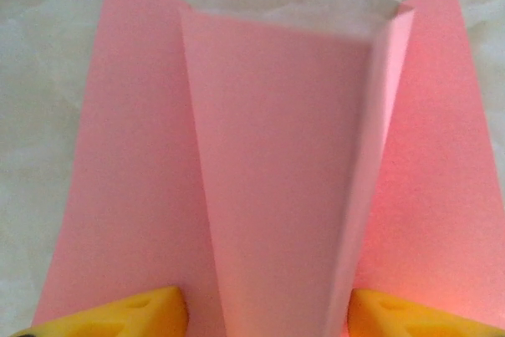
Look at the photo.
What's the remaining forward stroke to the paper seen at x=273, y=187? 0.5 centimeters
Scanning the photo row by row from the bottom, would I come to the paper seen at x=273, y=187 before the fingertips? no
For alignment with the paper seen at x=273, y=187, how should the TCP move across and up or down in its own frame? right: 0.2 centimeters and up: 3.5 centimeters
